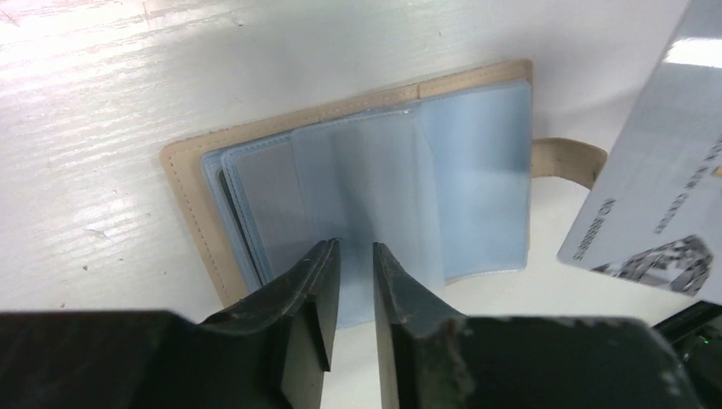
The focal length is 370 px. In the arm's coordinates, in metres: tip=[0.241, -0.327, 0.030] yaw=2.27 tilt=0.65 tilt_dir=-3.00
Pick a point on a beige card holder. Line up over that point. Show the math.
Beige card holder: at (570, 159)
Where the gripper would land: (347, 240)
Offset right in the image ≈ 0.110 m
Offset up in the image ≈ 0.029 m
Image right, in the arm's axes = (cos(yaw), sin(yaw)) = (cos(2.27), sin(2.27)) = (-0.644, 0.765)
Image up, in the arm's axes = (-sin(yaw), cos(yaw)) = (-0.765, -0.644)
Move = offset right × image right + offset up × image up = 0.110 × (-0.644, 0.765) + 0.029 × (-0.765, -0.644) = (-0.093, 0.065) m
Target = tip + move = (0.241, -0.327) + (-0.093, 0.065) = (0.148, -0.262) m
Distance to move = √((-0.093)² + 0.065²) = 0.113 m
Already lined up (within 0.02 m)? 0.113 ≥ 0.02, so no
